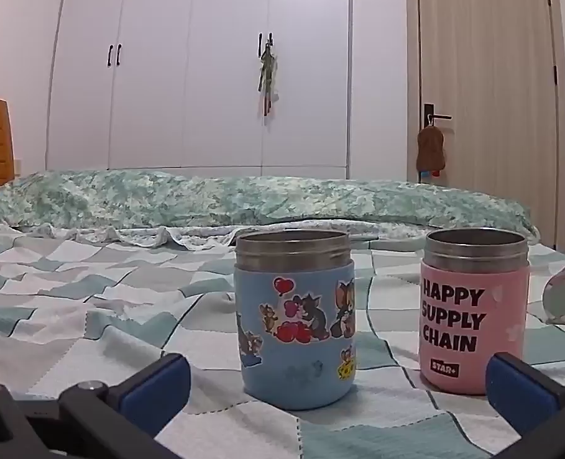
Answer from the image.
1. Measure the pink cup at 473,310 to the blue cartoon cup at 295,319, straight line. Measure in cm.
11.7 centimetres
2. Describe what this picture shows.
A blue container with cartoon stickers and a pink one with black lettering stand open on a checked bedspread, with gripper jaws in front and white cupboards and a wooden door behind.
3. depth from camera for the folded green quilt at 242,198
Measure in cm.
119.1 centimetres
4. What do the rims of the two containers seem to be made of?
They seem to be made of metal, probably stainless steel.
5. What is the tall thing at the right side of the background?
It is a light wooden door with a dark handle.
